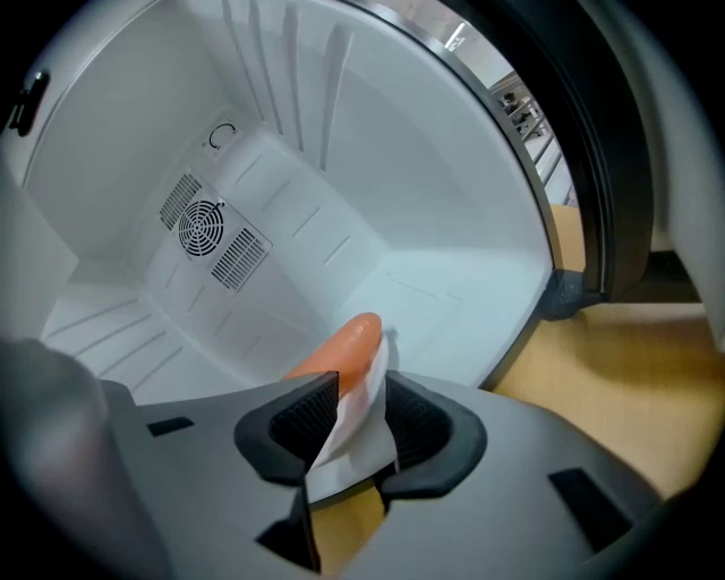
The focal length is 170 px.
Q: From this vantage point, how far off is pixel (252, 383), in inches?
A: It's roughly 9.5 in from the lens.
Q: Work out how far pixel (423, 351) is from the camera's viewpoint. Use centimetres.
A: Somewhere near 11.0 cm.
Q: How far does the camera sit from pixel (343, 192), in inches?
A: It's about 8.2 in away.
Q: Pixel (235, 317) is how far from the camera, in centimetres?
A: It's roughly 22.6 cm from the lens.
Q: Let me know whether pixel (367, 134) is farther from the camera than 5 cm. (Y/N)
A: Y
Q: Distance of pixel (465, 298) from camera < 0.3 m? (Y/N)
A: Y
